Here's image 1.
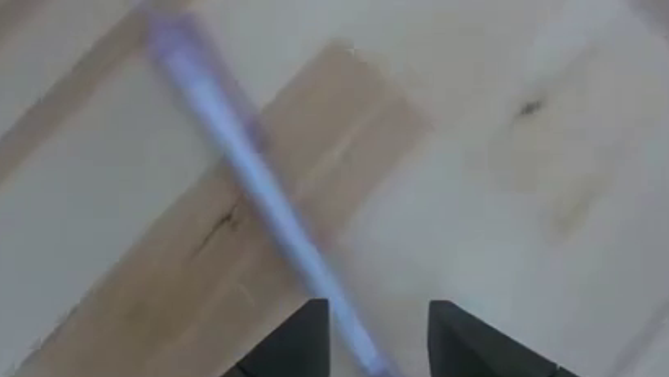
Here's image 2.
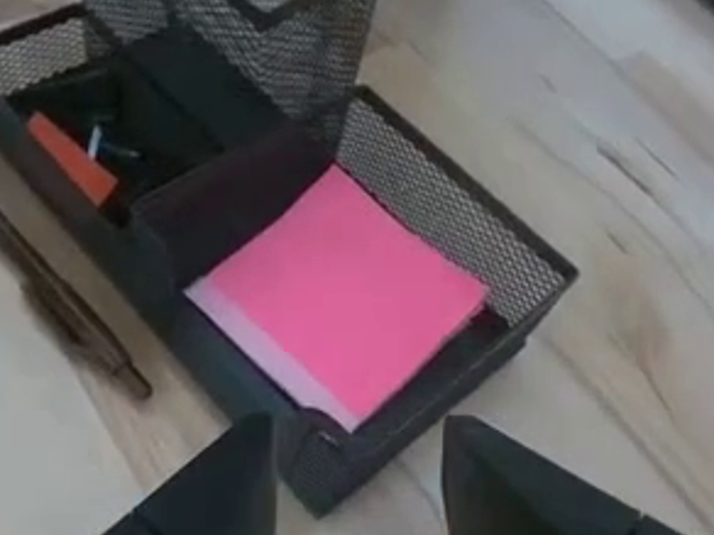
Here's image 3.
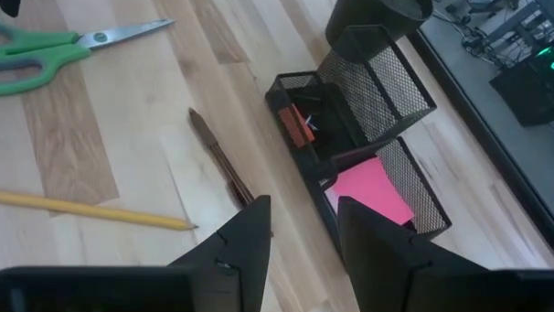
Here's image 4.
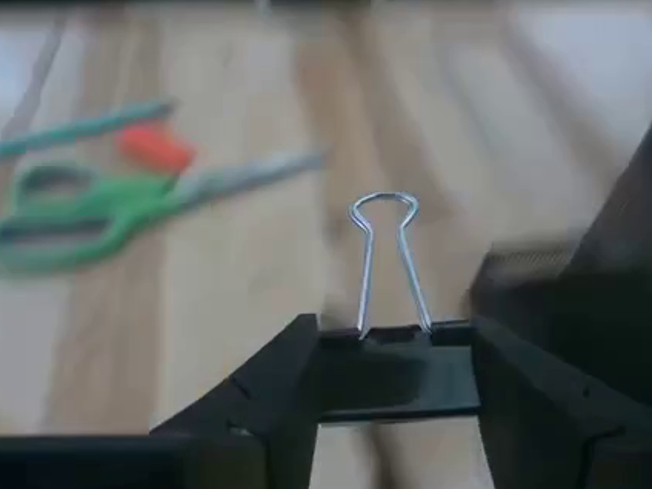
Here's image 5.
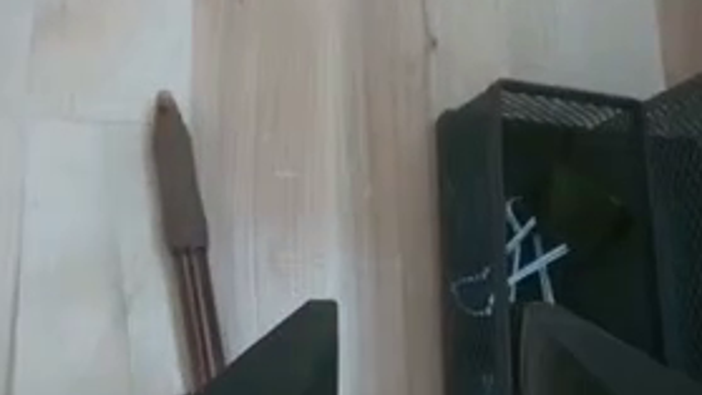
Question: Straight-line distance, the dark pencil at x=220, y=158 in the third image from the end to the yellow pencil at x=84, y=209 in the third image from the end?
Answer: 11 cm

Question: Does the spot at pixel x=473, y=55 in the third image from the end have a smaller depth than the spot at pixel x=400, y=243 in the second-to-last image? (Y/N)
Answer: N

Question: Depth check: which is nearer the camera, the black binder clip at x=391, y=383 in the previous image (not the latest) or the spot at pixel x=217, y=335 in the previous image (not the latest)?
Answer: The black binder clip at x=391, y=383 in the previous image (not the latest)

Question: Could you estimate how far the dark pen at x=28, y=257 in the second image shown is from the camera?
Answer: 28 cm

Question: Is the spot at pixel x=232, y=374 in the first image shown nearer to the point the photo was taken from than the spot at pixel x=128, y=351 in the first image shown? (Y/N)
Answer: Y

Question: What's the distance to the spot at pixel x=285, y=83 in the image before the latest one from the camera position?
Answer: 37 cm

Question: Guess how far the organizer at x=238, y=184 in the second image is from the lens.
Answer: 27 cm

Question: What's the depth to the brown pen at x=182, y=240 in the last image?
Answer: 22 cm

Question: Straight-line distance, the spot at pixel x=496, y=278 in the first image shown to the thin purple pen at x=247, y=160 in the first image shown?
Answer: 8 cm

